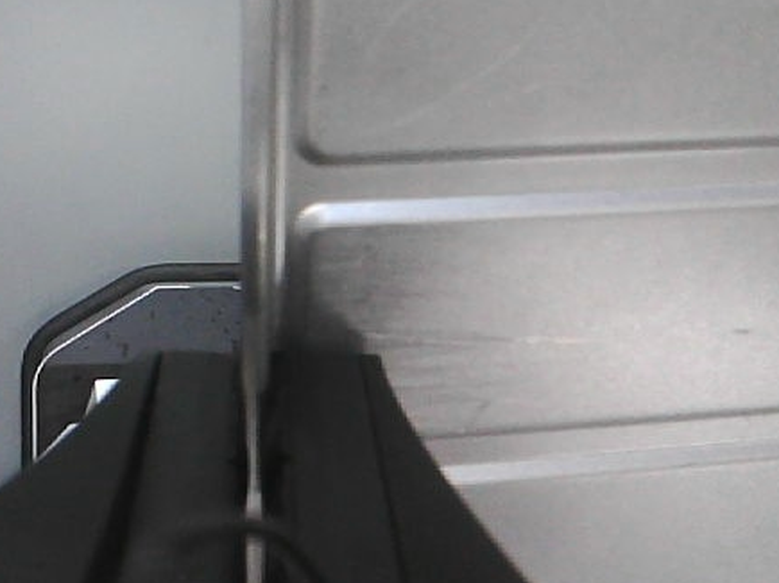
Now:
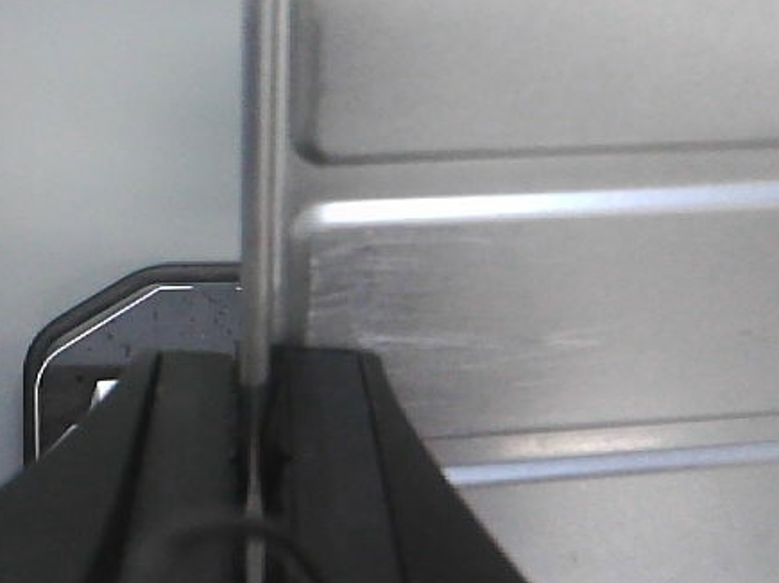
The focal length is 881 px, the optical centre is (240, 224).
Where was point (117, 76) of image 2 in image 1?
[114, 75]
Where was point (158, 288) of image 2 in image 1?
[155, 288]
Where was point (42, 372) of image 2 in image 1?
[39, 372]
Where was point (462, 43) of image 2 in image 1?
[456, 39]
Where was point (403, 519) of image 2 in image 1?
on the gripper
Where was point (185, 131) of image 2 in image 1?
[182, 130]
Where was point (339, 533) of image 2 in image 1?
on the gripper
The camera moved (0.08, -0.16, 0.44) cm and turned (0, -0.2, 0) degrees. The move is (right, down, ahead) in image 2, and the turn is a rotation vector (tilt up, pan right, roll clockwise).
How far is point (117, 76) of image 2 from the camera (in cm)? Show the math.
Same point in image 1: (114, 75)
Lens distortion: small
Without the rotation = (114, 75) rotated by (0, 0.2, 0) degrees = (117, 75)
Parallax in y = 75 - 76 = -1 px, too small to triangulate
Estimated depth ≈ 93.7 cm
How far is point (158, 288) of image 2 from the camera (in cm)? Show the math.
Same point in image 1: (155, 288)
Lens distortion: small
Without the rotation = (155, 288) rotated by (0, 0.2, 0) degrees = (158, 288)
Parallax in x = 158 - 158 = 0 px, too small to triangulate
Estimated depth ≈ 81.1 cm
